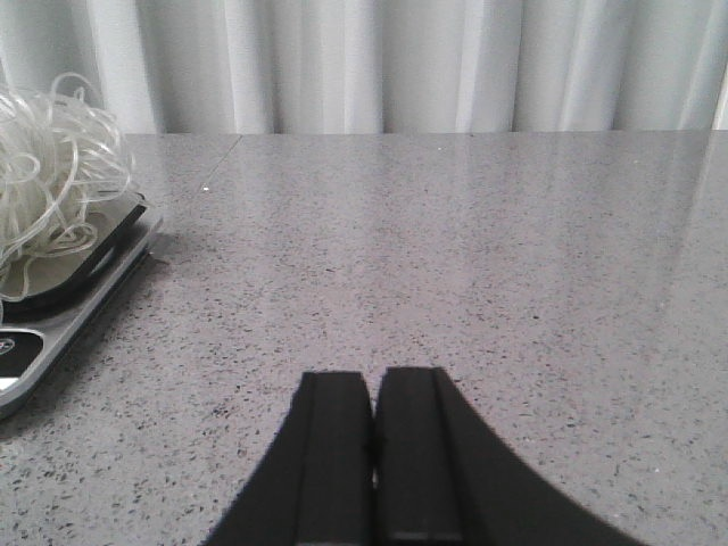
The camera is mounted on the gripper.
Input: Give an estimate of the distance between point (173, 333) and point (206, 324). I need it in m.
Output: 0.017 meters
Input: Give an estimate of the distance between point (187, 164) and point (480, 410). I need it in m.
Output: 0.430 meters
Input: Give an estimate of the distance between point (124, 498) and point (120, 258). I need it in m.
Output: 0.160 meters
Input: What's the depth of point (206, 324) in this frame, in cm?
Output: 30.0 centimeters
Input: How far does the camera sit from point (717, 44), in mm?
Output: 641 millimeters
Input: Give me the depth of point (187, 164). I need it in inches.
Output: 22.3 inches
